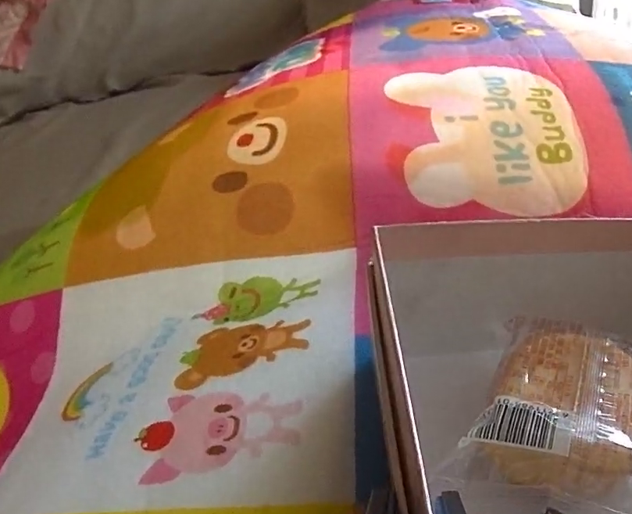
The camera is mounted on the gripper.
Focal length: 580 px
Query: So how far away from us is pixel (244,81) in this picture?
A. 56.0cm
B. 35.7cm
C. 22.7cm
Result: A
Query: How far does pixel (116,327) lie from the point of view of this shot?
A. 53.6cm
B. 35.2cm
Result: B
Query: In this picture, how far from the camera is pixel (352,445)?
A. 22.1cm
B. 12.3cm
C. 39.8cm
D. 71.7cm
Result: A
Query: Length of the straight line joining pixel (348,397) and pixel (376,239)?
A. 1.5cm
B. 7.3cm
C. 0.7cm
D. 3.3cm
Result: B
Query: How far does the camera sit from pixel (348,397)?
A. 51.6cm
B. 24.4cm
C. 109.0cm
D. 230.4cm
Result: B
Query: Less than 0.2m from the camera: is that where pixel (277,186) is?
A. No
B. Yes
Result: A
